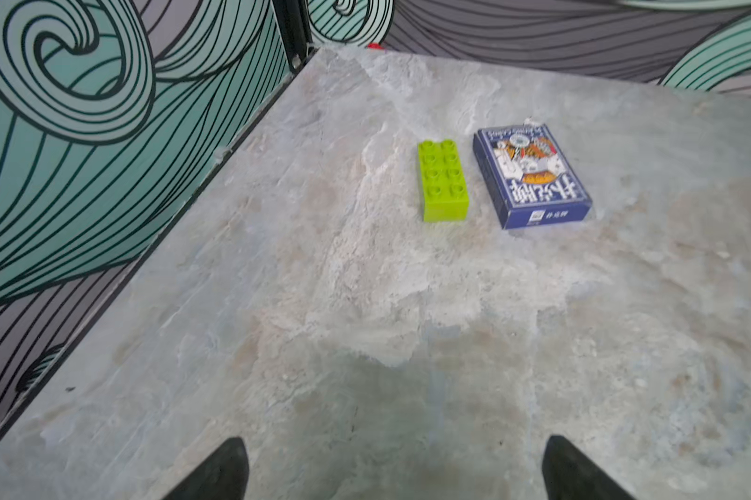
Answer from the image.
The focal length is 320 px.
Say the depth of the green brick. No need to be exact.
24 centimetres
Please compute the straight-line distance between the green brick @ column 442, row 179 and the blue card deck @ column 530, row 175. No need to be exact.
7 centimetres
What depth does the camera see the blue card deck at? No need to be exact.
24 centimetres
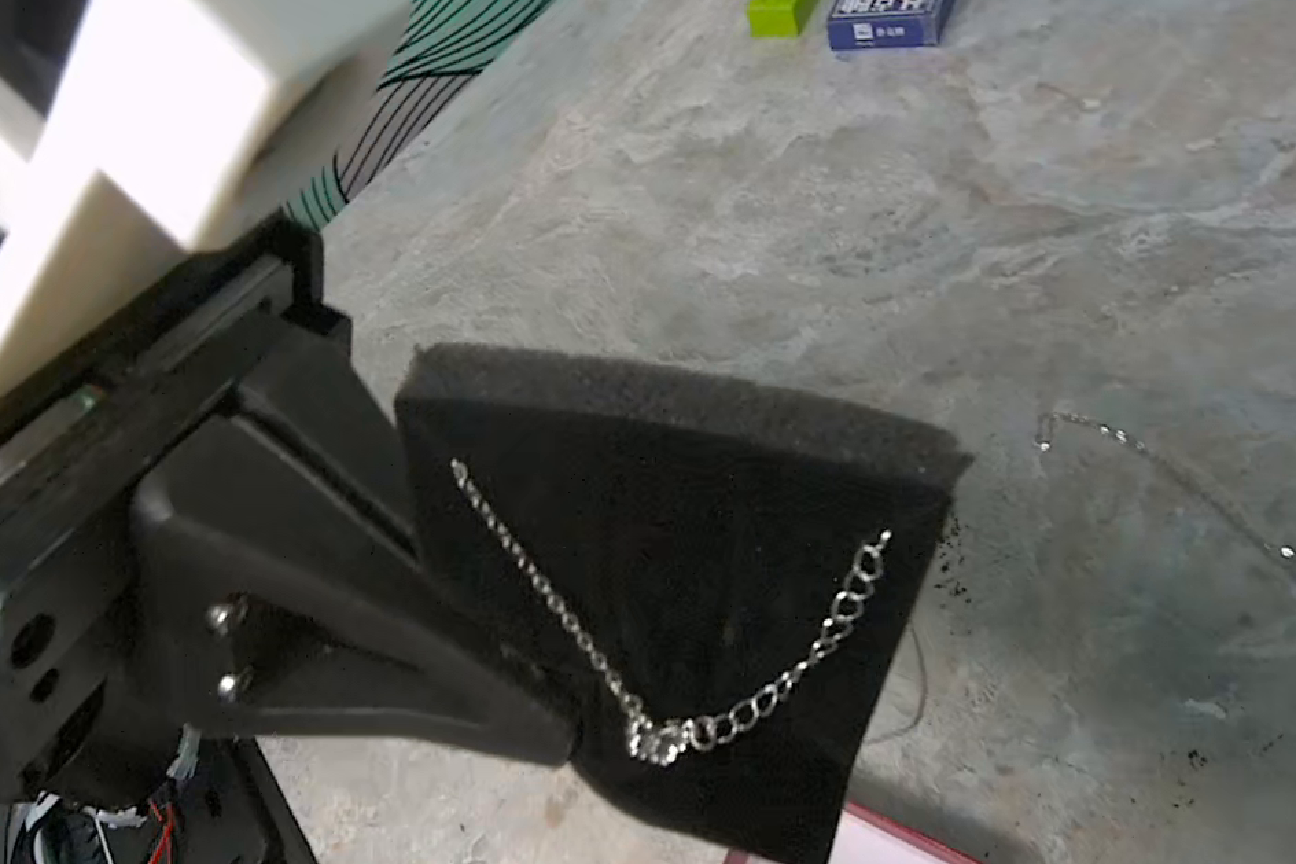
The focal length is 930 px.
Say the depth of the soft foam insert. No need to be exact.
13 centimetres
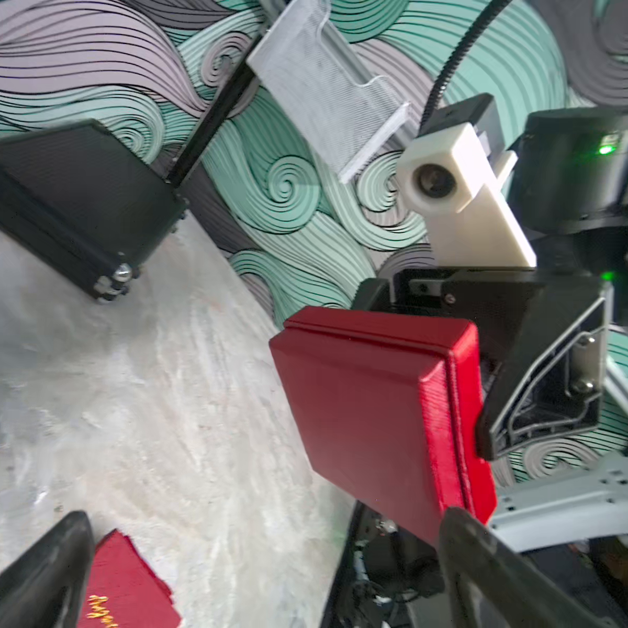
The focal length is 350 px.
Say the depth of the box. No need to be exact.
15 centimetres
